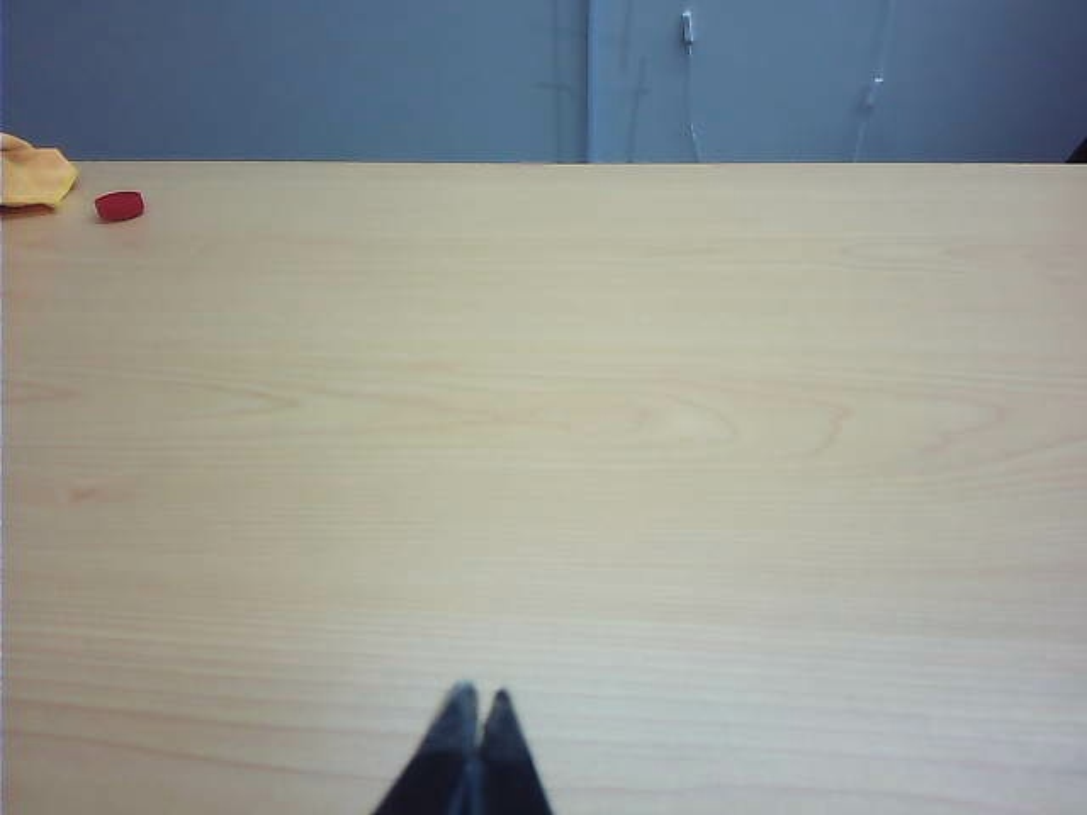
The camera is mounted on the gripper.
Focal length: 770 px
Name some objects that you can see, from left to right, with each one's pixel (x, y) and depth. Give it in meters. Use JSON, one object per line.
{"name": "yellow cloth", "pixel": [31, 175], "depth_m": 0.597}
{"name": "red cap", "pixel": [128, 204], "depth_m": 0.584}

